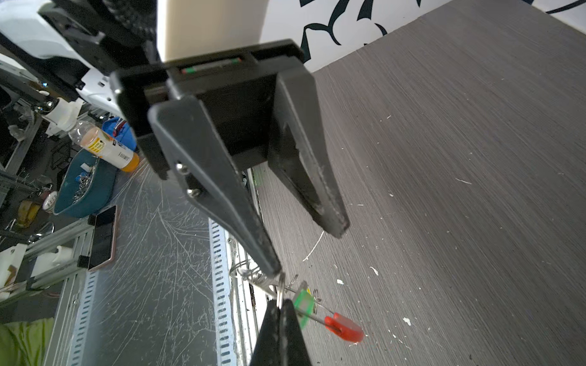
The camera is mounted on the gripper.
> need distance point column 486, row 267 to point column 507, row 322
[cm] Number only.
6.5
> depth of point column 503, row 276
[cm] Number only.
32.3
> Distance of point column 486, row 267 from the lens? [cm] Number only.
33.2
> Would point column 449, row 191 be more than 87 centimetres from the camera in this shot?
No
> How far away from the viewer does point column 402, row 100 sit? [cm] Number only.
50.2
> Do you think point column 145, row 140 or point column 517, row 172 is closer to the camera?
point column 145, row 140
